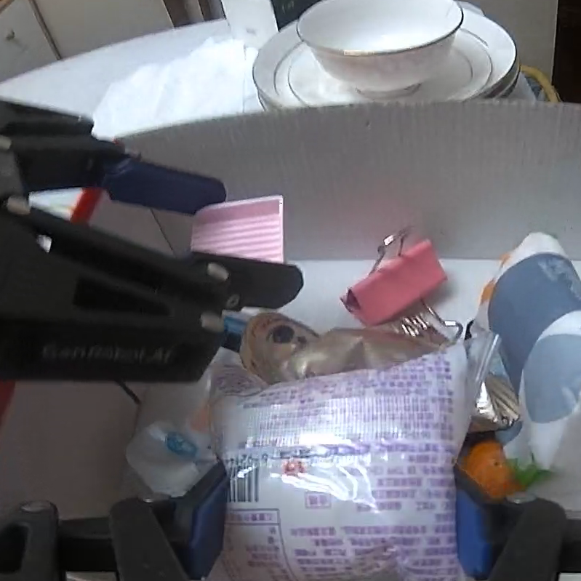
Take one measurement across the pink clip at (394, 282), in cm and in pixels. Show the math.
Actual size: about 3.0 cm
Opposite edges: (376, 261), (413, 304)
Size in the image = sqrt((413 - 376)^2 + (304 - 261)^2) = 57 px
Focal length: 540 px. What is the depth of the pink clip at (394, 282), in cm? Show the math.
Distance from the camera = focal length * actual size / size in the image = 540 * 3.0 / 57 = 28.4 cm
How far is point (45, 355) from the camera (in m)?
0.107
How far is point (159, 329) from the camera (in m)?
0.123
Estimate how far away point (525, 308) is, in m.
0.193
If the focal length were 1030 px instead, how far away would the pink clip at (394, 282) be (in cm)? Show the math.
Distance from the camera = focal length * actual size / size in the image = 1030 * 3.0 / 57 = 54.2 cm
